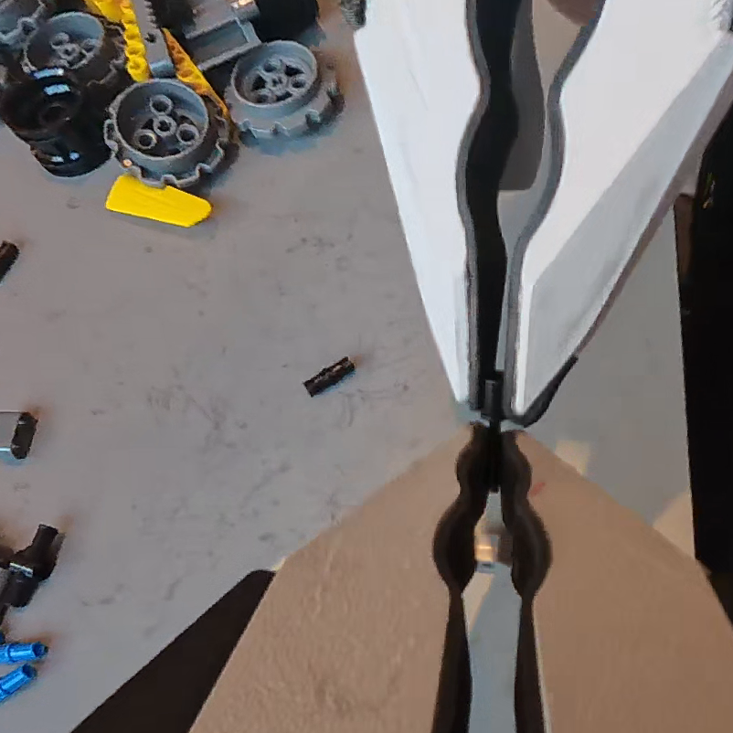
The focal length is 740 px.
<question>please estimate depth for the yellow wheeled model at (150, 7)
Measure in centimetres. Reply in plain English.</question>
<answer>From where the picture was taken, the yellow wheeled model at (150, 7) is about 31 cm away.</answer>
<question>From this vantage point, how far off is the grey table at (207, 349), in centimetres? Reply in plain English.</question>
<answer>From the lens, the grey table at (207, 349) is about 25 cm away.</answer>
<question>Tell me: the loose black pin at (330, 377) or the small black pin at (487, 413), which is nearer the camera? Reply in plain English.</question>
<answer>Out of the loose black pin at (330, 377) and the small black pin at (487, 413), closest to the camera is the small black pin.</answer>
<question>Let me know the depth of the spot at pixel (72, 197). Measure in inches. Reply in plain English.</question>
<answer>The range from the camera to the spot at pixel (72, 197) is 12 in.</answer>
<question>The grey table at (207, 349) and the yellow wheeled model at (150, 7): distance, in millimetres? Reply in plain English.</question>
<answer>A string stretched from the grey table at (207, 349) to the yellow wheeled model at (150, 7) would measure 135 mm.</answer>
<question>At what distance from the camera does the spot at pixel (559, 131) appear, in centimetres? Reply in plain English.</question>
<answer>The camera is separated from the spot at pixel (559, 131) by 12 cm.</answer>
